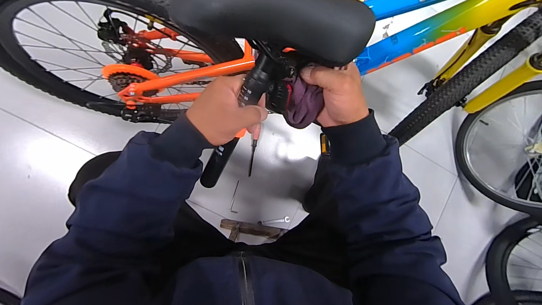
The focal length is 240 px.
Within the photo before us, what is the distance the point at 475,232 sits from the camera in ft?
3.48

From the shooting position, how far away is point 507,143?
3.310 ft

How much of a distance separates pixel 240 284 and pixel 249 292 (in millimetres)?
15

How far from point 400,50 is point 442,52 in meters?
0.80

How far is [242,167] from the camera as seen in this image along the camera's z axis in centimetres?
89.5

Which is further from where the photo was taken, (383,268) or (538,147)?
(538,147)

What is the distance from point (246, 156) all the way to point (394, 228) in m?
0.62

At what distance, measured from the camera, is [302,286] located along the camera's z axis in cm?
27.9

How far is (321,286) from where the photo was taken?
0.924 ft

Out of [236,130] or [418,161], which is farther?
[418,161]

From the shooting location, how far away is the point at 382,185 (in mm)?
338

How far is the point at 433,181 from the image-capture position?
1.04 metres

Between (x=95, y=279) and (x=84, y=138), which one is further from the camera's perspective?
(x=84, y=138)

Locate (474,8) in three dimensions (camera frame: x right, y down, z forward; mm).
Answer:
(336, -237, 395)

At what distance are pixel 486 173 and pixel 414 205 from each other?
1086 mm

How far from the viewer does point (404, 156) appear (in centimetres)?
102.0

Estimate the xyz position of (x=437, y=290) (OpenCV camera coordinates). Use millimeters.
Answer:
(196, 163, 282)

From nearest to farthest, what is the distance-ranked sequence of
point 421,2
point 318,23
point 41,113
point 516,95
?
point 318,23
point 421,2
point 41,113
point 516,95

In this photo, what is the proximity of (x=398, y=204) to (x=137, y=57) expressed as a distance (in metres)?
0.63

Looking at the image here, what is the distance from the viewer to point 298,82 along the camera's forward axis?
1.095 ft

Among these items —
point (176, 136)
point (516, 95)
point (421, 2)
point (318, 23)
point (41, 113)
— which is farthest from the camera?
point (516, 95)

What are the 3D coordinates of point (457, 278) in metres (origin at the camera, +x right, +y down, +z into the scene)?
(0.786, 0.530, 1.007)

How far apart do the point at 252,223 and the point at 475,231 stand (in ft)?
3.27
